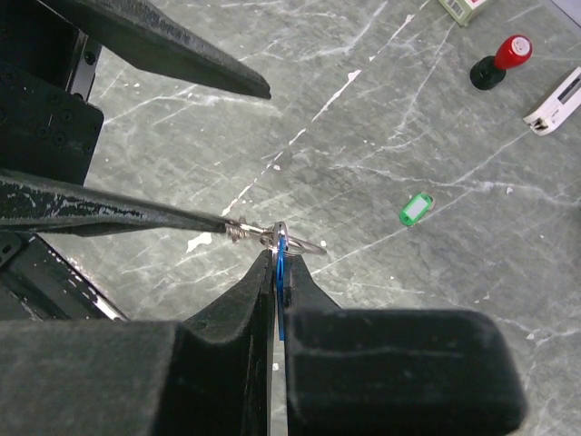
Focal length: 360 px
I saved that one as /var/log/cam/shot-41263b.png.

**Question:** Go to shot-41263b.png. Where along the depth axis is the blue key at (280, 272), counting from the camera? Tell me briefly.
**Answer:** 117 millimeters.

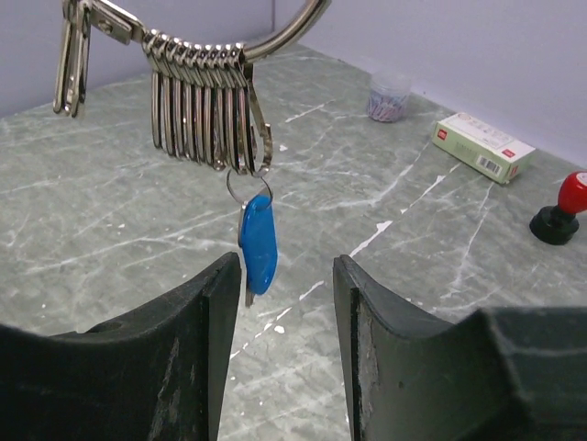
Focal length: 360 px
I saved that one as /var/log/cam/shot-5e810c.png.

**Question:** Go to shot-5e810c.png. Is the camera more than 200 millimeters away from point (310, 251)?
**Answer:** yes

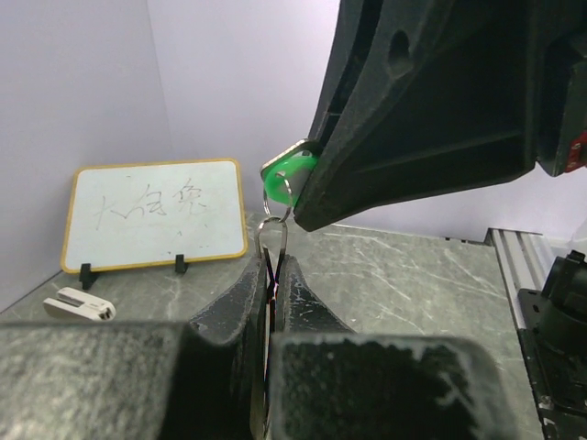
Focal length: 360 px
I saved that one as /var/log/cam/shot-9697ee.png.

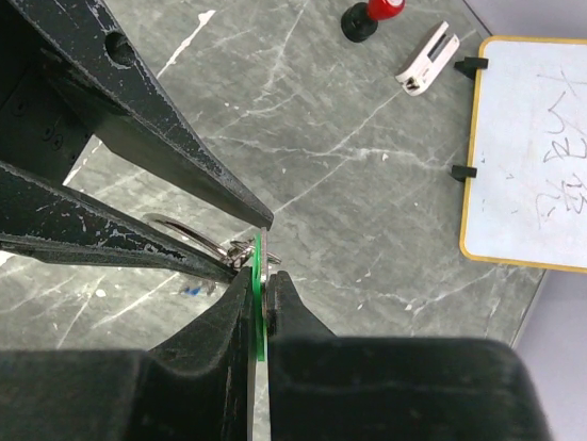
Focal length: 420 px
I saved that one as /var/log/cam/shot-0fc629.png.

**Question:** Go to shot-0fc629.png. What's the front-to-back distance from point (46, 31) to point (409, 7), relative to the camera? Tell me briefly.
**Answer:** My estimate is 456 millimeters.

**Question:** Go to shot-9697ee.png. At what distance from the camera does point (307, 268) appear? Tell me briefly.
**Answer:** 609 millimeters, roughly.

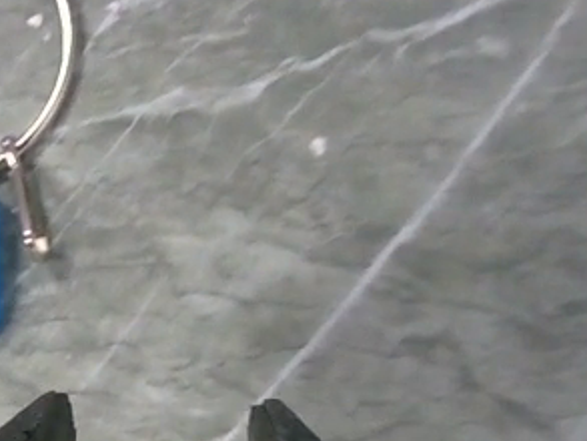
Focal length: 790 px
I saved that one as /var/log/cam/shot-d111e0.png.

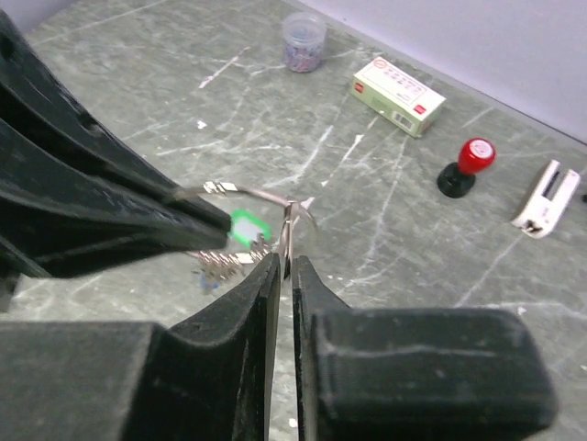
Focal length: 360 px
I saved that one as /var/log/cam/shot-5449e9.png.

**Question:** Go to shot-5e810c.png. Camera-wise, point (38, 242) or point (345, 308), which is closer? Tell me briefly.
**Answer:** The nearer one is point (345, 308).

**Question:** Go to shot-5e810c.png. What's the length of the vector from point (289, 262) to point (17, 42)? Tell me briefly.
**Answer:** 500 millimeters

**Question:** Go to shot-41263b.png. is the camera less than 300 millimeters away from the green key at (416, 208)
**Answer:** no

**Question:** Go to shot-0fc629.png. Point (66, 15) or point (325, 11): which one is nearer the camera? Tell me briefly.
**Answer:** It looks like point (66, 15) is nearer.

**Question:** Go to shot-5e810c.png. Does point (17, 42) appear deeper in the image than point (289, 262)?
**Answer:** yes

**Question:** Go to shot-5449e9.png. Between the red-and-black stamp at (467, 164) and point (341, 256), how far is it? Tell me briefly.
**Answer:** Somewhere around 171 millimeters.

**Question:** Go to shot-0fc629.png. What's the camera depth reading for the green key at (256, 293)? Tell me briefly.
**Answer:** It's about 119 millimeters away.

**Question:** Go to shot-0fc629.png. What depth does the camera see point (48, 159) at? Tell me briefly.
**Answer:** Estimated at 143 millimeters.

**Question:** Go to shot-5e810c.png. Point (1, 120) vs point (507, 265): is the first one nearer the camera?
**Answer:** no

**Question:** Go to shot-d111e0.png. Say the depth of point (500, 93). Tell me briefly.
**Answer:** Roughly 228 millimeters.

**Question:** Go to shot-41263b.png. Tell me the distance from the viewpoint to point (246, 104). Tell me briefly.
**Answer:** It's roughly 459 millimeters from the lens.

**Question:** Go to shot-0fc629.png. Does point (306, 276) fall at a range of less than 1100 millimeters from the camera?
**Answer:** yes

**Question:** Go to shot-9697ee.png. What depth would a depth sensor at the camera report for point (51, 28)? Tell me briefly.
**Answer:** Its depth is about 556 millimeters.

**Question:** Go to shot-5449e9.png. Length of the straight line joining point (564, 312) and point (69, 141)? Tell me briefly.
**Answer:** It's about 468 millimeters.

